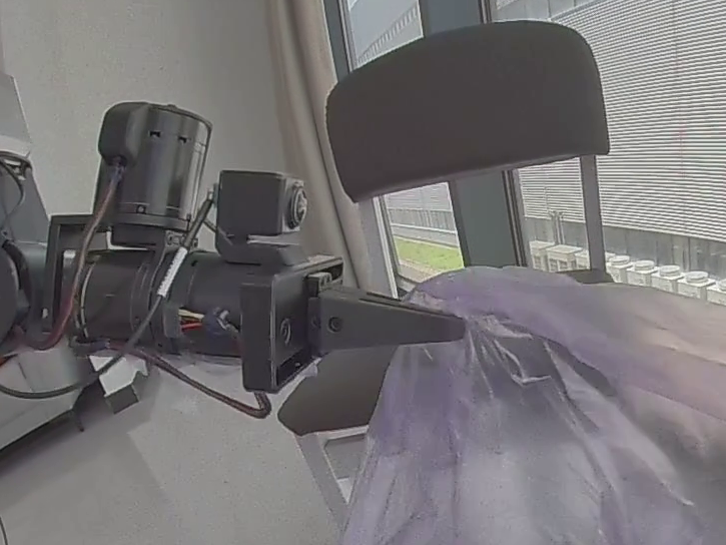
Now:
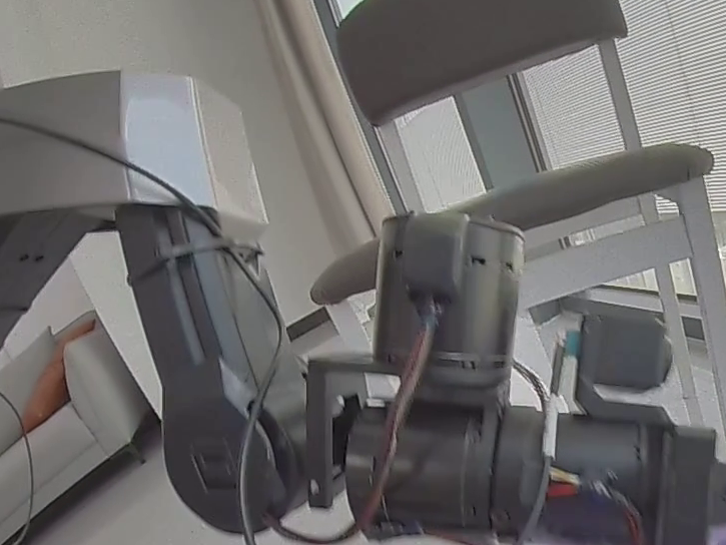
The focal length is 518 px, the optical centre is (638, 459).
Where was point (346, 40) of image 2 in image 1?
[343, 96]
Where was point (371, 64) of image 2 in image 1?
[360, 139]
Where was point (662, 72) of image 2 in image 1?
[643, 169]
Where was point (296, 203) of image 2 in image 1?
hidden
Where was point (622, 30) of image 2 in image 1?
[607, 149]
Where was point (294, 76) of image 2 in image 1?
[292, 59]
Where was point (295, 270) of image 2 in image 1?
hidden
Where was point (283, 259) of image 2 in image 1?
hidden
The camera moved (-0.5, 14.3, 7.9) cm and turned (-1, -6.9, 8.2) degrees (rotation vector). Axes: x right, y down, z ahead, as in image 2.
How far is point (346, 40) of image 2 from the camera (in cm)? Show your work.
Match in image 1: (343, 96)
Lens distortion: too large to triangulate
Depth: about 53.8 cm
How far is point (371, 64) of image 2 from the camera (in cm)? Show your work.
Match in image 1: (360, 139)
Lens distortion: too large to triangulate
Depth: about 56.1 cm
